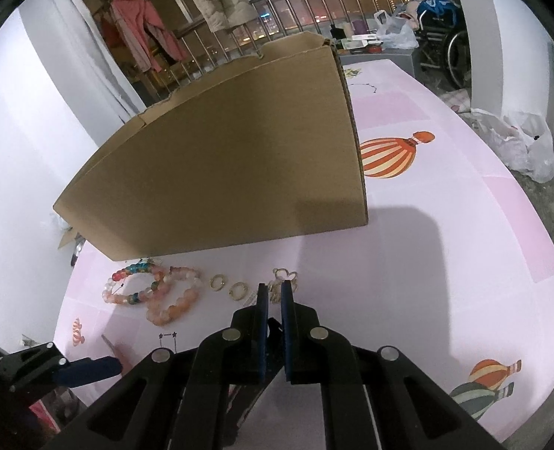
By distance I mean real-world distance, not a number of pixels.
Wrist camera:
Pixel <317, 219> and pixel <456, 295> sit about 10.0 centimetres from each other.
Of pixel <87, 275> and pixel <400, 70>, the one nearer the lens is pixel <87, 275>.
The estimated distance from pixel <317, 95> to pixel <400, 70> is 41.0 centimetres.
